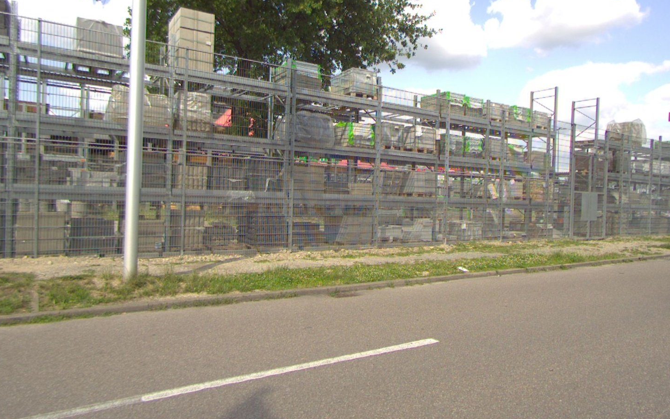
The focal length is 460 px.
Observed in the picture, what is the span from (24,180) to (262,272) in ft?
15.2

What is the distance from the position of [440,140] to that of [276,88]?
18.6 feet

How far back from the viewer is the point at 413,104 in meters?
13.2

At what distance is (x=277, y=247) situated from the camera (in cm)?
1066

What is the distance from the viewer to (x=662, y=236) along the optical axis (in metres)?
18.4

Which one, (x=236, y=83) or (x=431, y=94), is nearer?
(x=236, y=83)

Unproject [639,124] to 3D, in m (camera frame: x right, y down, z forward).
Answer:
(13.74, -3.68, 20.55)

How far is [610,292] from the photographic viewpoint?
7653 millimetres

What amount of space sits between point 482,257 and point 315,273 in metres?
4.57

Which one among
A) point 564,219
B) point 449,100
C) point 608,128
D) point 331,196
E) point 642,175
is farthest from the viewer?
point 642,175

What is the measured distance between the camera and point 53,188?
27.9 ft

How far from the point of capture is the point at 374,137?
11876 millimetres

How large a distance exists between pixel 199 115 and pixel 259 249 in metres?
3.16

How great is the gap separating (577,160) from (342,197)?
10.3m

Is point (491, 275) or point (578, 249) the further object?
point (578, 249)

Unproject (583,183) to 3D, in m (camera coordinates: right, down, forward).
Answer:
(9.44, -0.94, 17.37)

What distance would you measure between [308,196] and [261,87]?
2.79 m

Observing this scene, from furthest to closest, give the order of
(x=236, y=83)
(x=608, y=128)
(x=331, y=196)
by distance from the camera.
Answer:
(x=608, y=128) → (x=331, y=196) → (x=236, y=83)

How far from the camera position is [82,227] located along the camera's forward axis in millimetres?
8598

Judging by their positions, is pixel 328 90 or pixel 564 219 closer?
pixel 328 90

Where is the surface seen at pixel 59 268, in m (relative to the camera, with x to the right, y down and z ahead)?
(-4.43, 0.91, 7.31)

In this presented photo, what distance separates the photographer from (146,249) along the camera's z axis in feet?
31.9

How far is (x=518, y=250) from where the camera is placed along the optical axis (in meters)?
12.0
